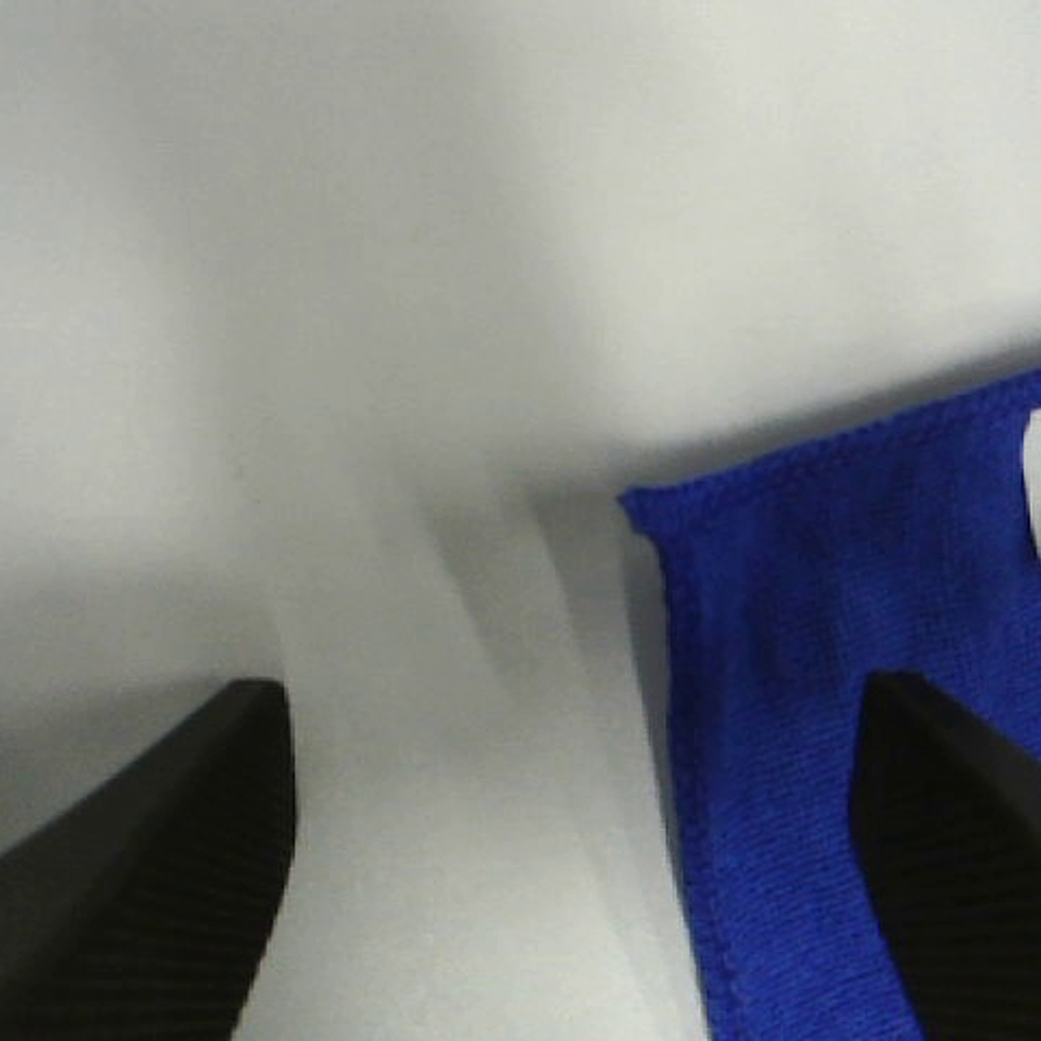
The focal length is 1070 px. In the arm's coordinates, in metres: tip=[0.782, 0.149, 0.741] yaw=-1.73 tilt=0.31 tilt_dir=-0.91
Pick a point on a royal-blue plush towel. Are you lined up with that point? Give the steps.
Royal-blue plush towel: pixel (829, 562)
Where the gripper would land: (532, 694)
Gap right in the image: about 0.041 m
Gap up in the image: about 0.016 m
Image right, in the arm's axes = (cos(yaw), sin(yaw)) = (cos(-1.73), sin(-1.73)) = (-0.159, -0.987)
Image up, in the arm's axes = (-sin(yaw), cos(yaw)) = (0.987, -0.159)
Move = gap right * image right + gap up * image up = 0.041 * (-0.159, -0.987) + 0.016 * (0.987, -0.159) = (0.009, -0.043) m
New position = tip + move = (0.782, 0.149) + (0.009, -0.043) = (0.791, 0.106) m
Length of the move = sqrt(0.009^2 + (-0.043)^2) = 0.044 m
Lined up (within 0.02 m)? 0.044 >= 0.02, so no
